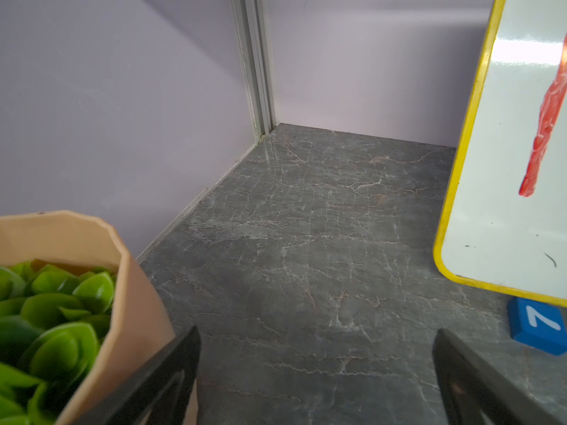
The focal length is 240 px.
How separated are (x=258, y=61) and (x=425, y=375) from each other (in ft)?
1.488

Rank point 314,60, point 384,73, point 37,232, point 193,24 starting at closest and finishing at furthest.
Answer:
1. point 37,232
2. point 193,24
3. point 384,73
4. point 314,60

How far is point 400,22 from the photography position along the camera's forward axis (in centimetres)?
31.0

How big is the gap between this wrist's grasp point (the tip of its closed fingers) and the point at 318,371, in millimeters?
100

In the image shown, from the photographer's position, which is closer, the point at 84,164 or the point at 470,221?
the point at 470,221

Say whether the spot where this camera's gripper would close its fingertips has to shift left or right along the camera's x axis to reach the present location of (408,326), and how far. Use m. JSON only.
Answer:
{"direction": "right", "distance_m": 0.091}

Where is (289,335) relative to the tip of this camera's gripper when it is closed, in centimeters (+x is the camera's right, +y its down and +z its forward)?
(-0.5, 4.3, 9.8)

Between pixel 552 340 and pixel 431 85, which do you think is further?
pixel 431 85

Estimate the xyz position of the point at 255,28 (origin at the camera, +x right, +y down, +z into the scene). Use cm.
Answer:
(-4.2, -27.4, 38.2)

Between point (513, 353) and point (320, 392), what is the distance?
14.6 cm

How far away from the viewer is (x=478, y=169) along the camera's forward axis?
16.4 centimetres

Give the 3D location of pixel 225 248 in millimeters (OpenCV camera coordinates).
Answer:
(-60, 36, 266)

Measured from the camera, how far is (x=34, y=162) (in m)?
0.218

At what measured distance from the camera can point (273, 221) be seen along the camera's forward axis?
28.5 cm

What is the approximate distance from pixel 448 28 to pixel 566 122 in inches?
9.13

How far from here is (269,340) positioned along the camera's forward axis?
19.4 centimetres

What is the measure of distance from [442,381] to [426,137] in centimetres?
37.8

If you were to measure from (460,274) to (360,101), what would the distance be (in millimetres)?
300

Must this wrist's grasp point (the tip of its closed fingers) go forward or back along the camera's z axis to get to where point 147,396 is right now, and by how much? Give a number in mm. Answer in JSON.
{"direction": "back", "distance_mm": 22}

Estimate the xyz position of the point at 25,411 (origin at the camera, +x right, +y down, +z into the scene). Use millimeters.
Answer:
(-87, 63, 92)

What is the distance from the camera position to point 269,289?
225 millimetres

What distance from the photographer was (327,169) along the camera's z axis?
348 millimetres

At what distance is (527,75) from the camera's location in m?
0.140

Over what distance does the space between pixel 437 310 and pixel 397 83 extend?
312 mm

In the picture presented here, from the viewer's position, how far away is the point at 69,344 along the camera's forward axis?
102mm

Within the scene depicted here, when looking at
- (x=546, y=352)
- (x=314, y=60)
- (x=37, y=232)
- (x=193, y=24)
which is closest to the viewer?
(x=37, y=232)

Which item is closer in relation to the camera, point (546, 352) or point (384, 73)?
point (546, 352)
